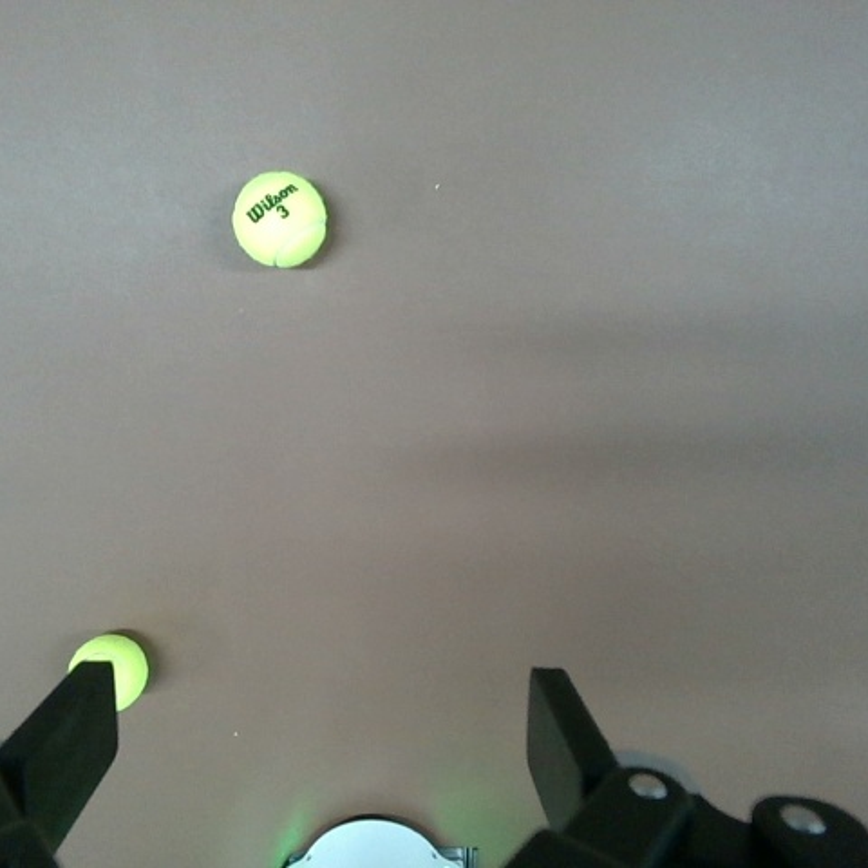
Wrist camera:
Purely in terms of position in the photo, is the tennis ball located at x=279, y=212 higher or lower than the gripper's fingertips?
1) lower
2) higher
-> 2)
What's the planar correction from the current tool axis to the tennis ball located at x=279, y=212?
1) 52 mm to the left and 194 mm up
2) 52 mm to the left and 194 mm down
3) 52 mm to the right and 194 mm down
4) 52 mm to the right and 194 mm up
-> 1)
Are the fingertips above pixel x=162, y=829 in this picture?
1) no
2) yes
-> 2)
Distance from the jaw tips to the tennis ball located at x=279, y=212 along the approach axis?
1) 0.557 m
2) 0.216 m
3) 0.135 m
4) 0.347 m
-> 4)
